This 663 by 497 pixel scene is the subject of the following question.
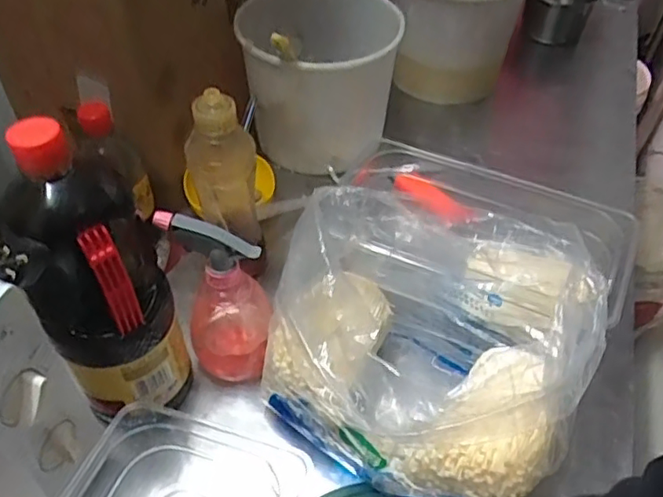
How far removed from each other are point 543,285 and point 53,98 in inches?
23.64

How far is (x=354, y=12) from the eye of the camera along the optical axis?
0.84 m

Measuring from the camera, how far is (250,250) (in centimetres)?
53.9

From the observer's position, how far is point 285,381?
1.781 ft

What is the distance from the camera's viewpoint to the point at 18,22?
688 mm

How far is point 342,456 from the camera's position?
0.53 metres

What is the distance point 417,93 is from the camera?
1.02 metres

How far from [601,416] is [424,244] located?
0.26 m

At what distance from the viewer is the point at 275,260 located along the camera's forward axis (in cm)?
75.2

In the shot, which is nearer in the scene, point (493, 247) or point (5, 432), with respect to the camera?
point (5, 432)

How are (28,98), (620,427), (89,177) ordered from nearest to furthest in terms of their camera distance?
(89,177) < (620,427) < (28,98)

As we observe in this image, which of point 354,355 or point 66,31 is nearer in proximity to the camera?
point 354,355

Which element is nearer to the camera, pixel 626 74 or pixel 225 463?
pixel 225 463

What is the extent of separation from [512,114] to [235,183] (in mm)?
624

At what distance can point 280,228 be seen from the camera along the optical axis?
0.76 metres

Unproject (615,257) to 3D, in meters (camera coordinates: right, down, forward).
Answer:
(0.306, 0.010, 0.657)

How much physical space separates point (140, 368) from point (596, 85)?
3.047 ft

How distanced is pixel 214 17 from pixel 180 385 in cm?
44.5

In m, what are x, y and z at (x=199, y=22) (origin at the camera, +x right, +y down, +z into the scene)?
(-0.156, -0.267, 0.753)

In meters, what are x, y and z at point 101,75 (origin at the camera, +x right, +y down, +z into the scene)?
(-0.248, -0.186, 0.688)

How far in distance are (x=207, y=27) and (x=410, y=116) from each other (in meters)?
0.35

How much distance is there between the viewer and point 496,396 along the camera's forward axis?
41.4cm

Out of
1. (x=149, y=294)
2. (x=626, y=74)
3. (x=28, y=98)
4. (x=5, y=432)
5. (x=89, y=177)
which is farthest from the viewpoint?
(x=626, y=74)
